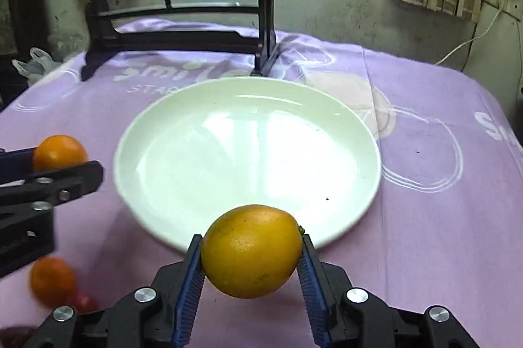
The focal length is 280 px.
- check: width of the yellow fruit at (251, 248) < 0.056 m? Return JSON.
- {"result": true}
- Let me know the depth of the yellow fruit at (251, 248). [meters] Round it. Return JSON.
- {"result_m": 0.09}
